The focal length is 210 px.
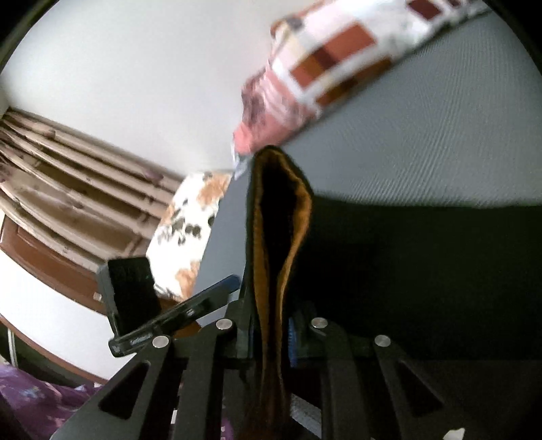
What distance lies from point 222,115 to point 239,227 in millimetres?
419

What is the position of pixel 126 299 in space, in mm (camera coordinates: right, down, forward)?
(-152, 76, 174)

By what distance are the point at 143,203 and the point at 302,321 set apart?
1.205 m

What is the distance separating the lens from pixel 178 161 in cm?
98.6

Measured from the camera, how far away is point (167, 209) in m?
0.917

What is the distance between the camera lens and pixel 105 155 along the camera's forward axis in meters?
0.902

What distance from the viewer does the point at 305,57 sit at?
0.265 m

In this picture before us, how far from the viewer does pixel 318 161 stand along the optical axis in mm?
325

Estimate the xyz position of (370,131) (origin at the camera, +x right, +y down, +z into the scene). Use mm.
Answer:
(137, -131, 236)

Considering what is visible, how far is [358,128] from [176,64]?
58.0cm

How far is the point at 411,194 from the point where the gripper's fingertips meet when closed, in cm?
15.5

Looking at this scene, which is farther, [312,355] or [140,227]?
[140,227]

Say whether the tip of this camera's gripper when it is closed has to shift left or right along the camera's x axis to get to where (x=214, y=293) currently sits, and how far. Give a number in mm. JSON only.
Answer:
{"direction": "left", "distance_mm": 49}

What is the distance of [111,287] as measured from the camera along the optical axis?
0.164 m

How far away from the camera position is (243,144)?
560 mm

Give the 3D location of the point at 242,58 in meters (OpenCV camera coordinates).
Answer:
(-0.073, -0.457, 0.417)

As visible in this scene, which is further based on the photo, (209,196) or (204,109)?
(209,196)

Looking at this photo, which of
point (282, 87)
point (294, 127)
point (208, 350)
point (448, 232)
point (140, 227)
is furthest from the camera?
point (140, 227)

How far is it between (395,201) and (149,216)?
1180mm

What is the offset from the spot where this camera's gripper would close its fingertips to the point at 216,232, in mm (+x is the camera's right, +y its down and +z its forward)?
(-181, -23, 565)

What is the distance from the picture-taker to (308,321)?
8.2 cm

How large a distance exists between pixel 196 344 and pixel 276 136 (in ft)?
1.529

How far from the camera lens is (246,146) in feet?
1.794

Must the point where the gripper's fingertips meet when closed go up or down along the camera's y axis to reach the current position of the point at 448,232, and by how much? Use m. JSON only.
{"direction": "up", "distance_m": 0.033}

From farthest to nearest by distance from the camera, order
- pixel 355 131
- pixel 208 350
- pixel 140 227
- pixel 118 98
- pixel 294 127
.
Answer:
1. pixel 140 227
2. pixel 118 98
3. pixel 294 127
4. pixel 355 131
5. pixel 208 350

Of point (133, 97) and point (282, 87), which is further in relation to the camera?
point (133, 97)

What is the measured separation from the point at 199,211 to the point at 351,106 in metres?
0.702
